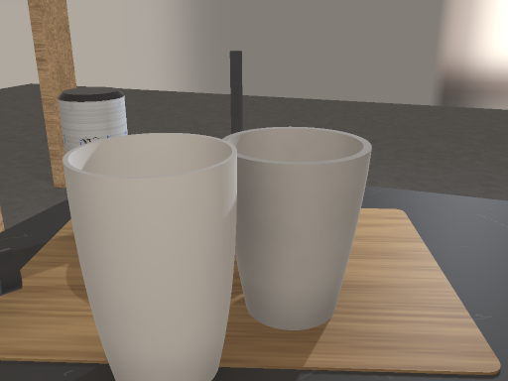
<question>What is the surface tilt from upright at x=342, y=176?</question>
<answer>4°</answer>
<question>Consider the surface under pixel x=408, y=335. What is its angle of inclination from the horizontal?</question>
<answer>0°</answer>
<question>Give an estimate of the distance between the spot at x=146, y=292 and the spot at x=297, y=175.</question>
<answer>4 in</answer>
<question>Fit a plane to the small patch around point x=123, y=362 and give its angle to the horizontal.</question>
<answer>81°</answer>
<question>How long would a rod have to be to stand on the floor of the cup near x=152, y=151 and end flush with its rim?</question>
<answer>5 in</answer>
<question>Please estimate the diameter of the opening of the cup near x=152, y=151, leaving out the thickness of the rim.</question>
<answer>3 in</answer>
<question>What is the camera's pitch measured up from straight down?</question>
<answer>70°</answer>
